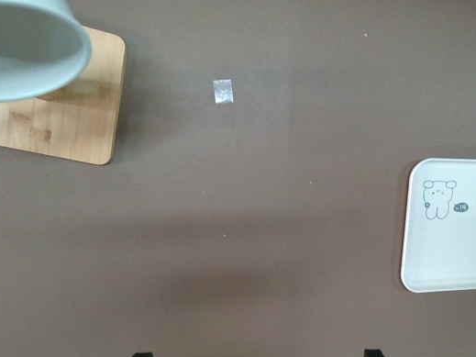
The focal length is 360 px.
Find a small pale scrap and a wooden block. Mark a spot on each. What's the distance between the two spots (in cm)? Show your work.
Small pale scrap: pixel (222, 86), depth ≈ 47.0 cm
Wooden block: pixel (70, 123), depth ≈ 43.5 cm
Offset in the image plane ≈ 19.1 cm
Depth offset = 47.0 - 43.5 = 3.5 cm
Straight-line distance = √(offset in the image plane² + depth offset²) = √(19.1² + 3.5²) = 19.4 cm
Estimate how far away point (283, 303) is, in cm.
54.8
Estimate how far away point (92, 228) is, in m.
0.47
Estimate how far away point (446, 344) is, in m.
0.63
